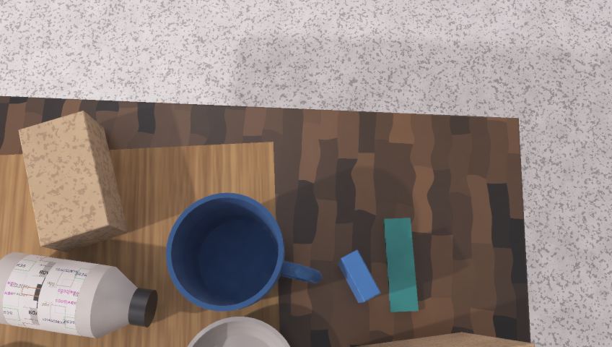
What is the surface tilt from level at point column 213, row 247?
0 degrees
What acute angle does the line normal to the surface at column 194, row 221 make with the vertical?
87 degrees
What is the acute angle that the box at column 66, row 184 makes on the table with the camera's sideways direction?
72 degrees
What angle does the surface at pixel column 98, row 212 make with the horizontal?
0 degrees
